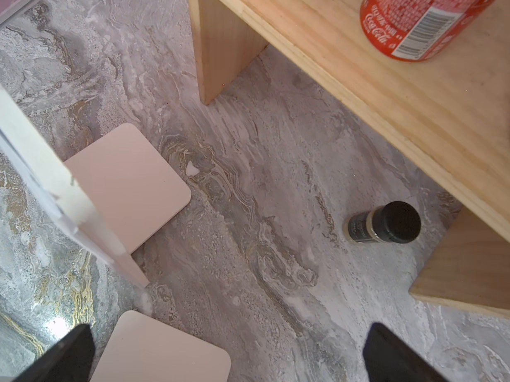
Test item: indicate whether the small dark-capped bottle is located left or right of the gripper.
Right

